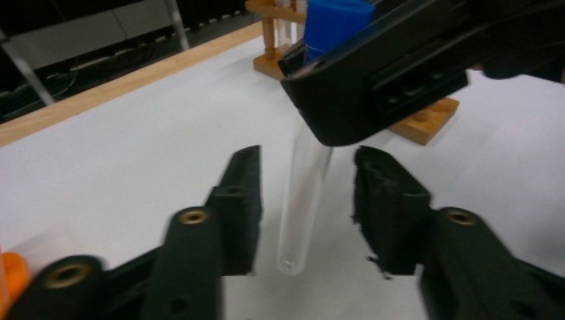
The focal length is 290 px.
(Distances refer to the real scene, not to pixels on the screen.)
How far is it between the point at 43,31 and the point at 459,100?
5.465ft

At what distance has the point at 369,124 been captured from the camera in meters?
0.07

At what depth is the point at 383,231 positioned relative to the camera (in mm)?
80

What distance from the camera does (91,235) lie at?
0.22 meters

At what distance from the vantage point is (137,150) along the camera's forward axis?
28.8cm

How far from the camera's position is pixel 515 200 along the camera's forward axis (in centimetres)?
22.0

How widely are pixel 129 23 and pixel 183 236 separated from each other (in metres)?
1.80

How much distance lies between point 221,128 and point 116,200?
0.12 metres

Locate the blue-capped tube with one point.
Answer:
(303, 194)

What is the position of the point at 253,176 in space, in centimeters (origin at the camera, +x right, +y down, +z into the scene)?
(-0.9, 0.5, 9.0)

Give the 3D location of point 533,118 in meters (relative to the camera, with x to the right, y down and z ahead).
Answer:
(0.251, -0.043, 0.287)

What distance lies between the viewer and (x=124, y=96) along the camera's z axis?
0.36m

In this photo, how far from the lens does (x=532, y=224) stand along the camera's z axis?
0.671 feet

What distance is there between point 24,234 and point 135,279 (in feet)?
0.77

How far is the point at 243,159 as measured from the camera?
0.10 meters

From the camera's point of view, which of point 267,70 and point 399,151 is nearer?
point 399,151

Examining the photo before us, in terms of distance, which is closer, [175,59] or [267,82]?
[267,82]
